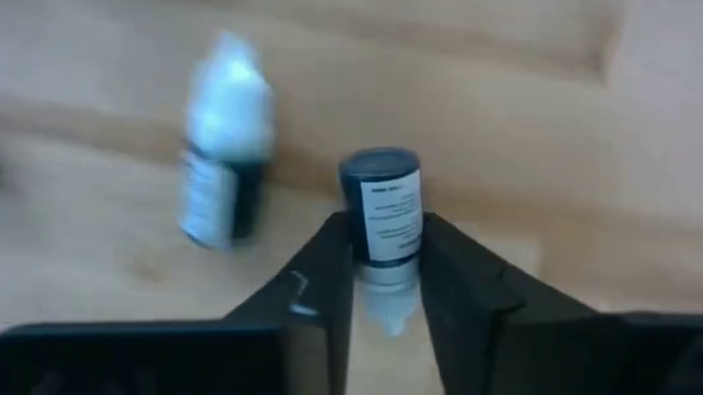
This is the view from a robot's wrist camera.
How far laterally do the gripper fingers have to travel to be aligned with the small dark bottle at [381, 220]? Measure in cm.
left 0.4 centimetres
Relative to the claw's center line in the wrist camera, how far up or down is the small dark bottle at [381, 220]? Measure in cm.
up 1.2 centimetres
